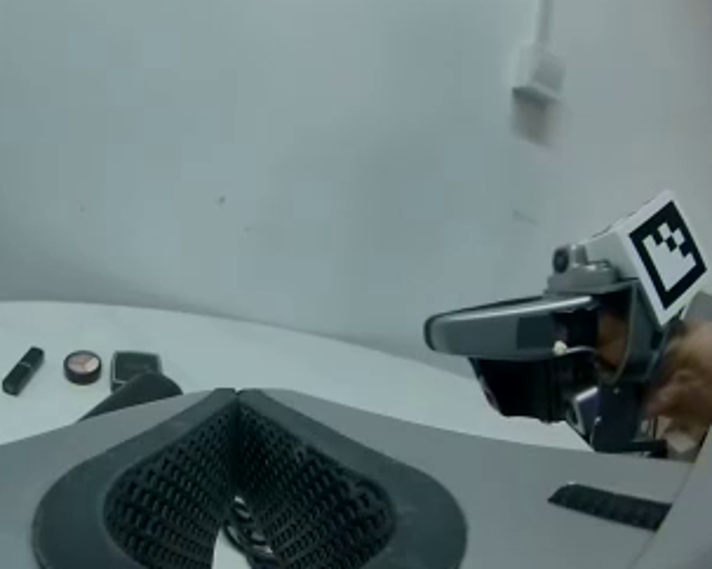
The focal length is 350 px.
### Tell me if the spot at pixel [292, 335] is nearer to the camera than 30 centimetres. Return a boolean.
false

### From this vantage point, how far off is the spot at pixel [358, 271]?
It's 67.3 centimetres away.

### I wonder if the spot at pixel [309, 266] is further away from the camera than the spot at pixel [144, 353]. Return a boolean.
true

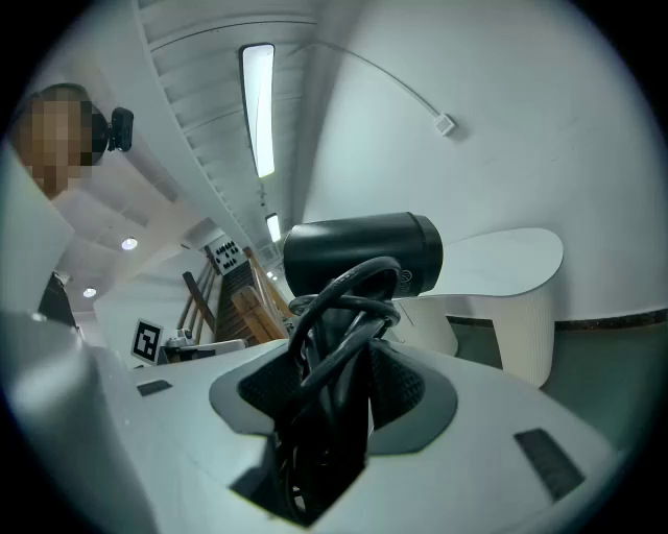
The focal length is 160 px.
### Tell me if the spot at pixel [212, 191] is nearer to the camera than 70 centimetres. Return a boolean.
false

### From this vantage point, how far off is the spot at pixel [387, 139]?
It's 83.2 centimetres away.

### I wonder if the spot at pixel [311, 197] is further away from the camera than the spot at pixel [446, 305]. Return a boolean.
true

